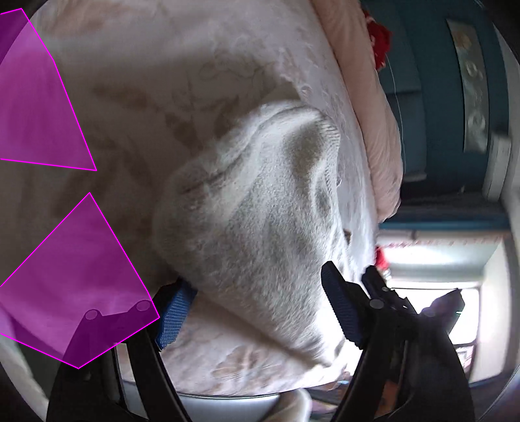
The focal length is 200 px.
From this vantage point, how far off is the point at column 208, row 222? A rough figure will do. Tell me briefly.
3 inches.
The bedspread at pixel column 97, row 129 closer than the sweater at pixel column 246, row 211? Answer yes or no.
Yes.
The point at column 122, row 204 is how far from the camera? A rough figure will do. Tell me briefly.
About 3 inches from the camera.
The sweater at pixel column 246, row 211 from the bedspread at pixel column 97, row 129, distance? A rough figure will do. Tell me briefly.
Looks like 3 inches.
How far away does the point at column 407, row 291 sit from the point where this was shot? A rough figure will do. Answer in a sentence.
I'd estimate 77 inches.
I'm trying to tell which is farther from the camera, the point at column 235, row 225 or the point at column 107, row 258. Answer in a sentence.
The more distant is the point at column 235, row 225.
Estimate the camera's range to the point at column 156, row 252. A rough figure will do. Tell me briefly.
Estimated at 3 inches.
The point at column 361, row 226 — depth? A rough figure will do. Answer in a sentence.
It's about 26 inches away.
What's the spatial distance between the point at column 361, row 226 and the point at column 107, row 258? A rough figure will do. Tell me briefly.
Straight line: 29 inches.
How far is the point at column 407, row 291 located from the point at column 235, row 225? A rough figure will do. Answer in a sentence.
They're about 115 inches apart.
